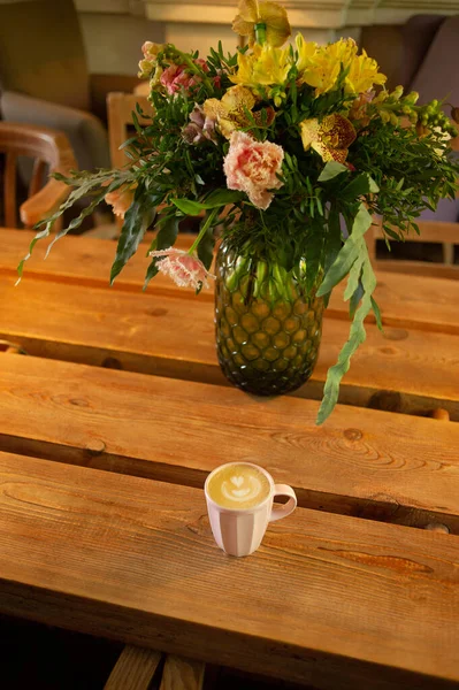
Hey, which is nearer the camera, the textured glass vase at pixel (265,323) or the white ceramic cup?
Answer: the white ceramic cup
Could you tell me whether the pink carnation at pixel (253,168) would fit into a gap 200mm wide? Return a boolean.
Answer: true
From the image, estimate how long the textured glass vase at pixel (265,323) really is. (in mm) Roughly is fine.
Answer: about 225mm
Tell me the distance from the viewpoint to the pink carnation at pixel (253,168). (in mm) Roughly is fine.
Answer: about 1103mm
Check whether the textured glass vase at pixel (265,323) measures more than 63mm from side to side. Return a boolean.
Answer: true
